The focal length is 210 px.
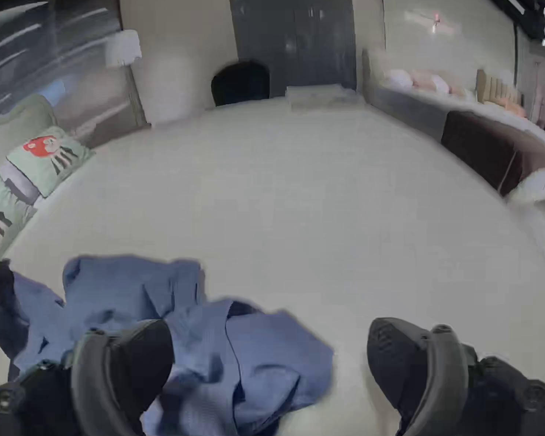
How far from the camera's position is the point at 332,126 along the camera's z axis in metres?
0.544

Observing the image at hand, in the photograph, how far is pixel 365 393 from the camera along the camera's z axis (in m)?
0.108

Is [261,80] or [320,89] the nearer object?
[320,89]

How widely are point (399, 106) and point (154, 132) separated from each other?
211.1 centimetres

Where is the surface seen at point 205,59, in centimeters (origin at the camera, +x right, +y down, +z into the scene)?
(-77.7, -185.0, 191.1)

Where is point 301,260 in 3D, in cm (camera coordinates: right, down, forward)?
(3.0, 4.4, 21.3)

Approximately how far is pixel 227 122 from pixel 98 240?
0.583 metres

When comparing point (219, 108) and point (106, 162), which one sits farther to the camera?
point (219, 108)

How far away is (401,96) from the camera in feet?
5.143

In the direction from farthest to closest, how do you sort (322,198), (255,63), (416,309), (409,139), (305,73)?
(305,73), (255,63), (409,139), (322,198), (416,309)

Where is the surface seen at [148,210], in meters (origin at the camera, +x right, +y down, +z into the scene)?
(-0.215, -0.013, 0.324)

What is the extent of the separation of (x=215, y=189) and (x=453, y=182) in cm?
44.0

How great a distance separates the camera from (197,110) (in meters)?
2.265

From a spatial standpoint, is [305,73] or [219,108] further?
[305,73]

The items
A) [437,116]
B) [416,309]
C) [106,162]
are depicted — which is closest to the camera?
[416,309]

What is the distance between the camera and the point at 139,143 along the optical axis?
74.1 cm

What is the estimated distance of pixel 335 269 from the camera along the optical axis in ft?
0.657

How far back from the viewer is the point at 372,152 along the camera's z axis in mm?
400

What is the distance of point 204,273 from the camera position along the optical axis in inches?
8.43

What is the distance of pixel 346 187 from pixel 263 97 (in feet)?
4.847

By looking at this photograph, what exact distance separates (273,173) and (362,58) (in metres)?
2.766

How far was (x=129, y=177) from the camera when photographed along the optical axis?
1.508ft

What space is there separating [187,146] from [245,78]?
50.11 inches
